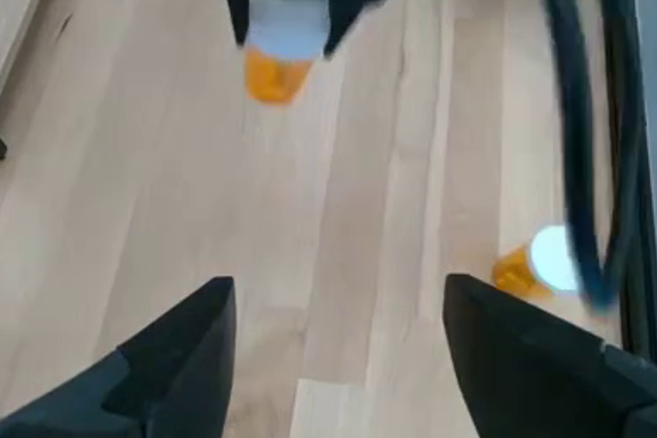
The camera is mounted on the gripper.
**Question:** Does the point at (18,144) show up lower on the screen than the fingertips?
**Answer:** no

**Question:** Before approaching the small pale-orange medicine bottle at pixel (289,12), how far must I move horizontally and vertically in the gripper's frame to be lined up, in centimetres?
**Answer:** left: 1.3, up: 5.2

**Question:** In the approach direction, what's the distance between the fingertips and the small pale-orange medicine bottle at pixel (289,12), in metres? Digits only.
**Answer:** 0.211

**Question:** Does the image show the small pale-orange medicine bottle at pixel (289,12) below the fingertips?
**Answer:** no

